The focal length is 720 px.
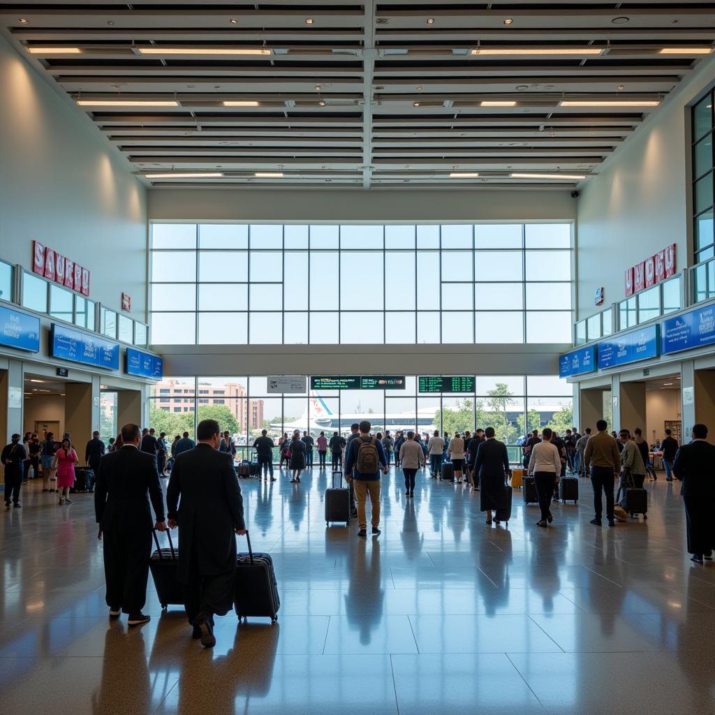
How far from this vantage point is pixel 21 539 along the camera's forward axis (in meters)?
10.5

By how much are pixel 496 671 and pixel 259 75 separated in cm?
1856

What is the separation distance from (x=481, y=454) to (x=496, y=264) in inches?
816

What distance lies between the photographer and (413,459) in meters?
16.5

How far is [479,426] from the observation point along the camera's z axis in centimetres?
3150

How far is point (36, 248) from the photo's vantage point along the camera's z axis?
19562mm

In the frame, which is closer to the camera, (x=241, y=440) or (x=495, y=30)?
(x=495, y=30)

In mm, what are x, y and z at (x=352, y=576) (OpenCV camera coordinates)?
(-48, 2326, 7656)

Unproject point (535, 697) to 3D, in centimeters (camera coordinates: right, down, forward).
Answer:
(105, 201, 425)

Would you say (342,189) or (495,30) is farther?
(342,189)

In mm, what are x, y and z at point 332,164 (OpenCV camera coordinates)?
(-938, -7305, 27266)

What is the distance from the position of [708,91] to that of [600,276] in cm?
933

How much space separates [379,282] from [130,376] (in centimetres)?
1124

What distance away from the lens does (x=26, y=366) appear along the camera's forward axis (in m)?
19.2

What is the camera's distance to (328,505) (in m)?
11.7

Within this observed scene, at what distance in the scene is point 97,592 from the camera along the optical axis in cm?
700

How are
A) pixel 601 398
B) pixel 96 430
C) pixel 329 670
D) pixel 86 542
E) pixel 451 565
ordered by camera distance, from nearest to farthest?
1. pixel 329 670
2. pixel 451 565
3. pixel 86 542
4. pixel 96 430
5. pixel 601 398

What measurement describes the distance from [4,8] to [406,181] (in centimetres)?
1647

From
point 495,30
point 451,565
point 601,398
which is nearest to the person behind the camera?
point 451,565

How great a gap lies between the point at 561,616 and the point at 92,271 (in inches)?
853

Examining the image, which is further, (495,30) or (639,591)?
(495,30)

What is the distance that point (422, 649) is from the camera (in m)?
5.15

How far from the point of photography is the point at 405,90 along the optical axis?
68.4ft
